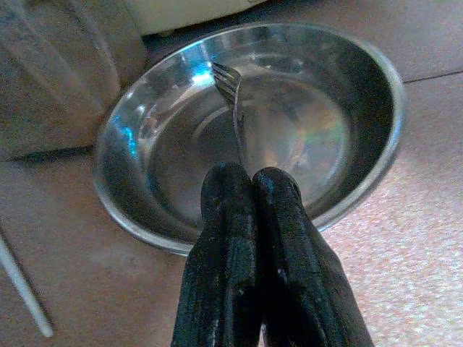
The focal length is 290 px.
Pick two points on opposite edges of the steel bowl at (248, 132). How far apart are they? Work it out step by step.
Physical size ≈ 16.2 cm
Endpoints: (94, 163), (403, 102)
Size in the image = √((403 − 94)² + (163 − 102)²) = 315 px
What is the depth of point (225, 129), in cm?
19.5
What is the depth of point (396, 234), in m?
0.130
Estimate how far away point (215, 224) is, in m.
0.069
